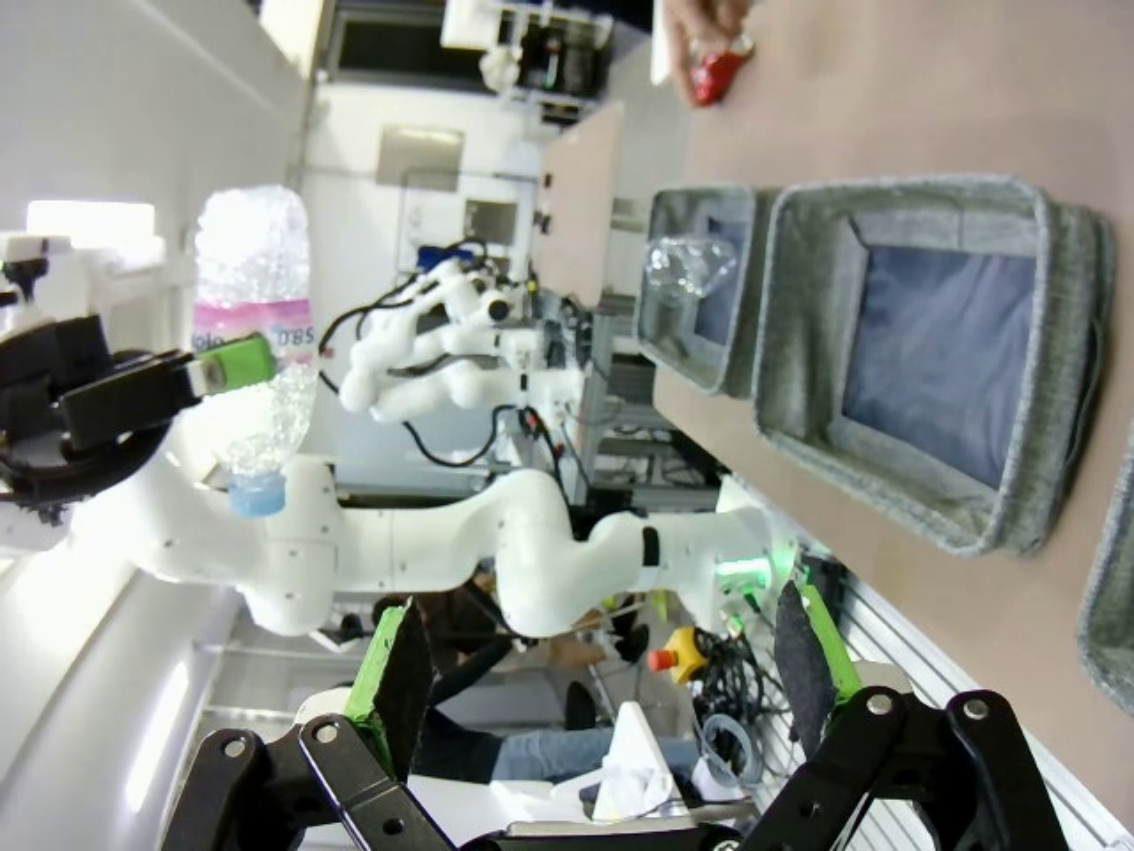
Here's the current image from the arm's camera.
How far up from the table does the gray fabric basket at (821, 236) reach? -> About 0.081 meters
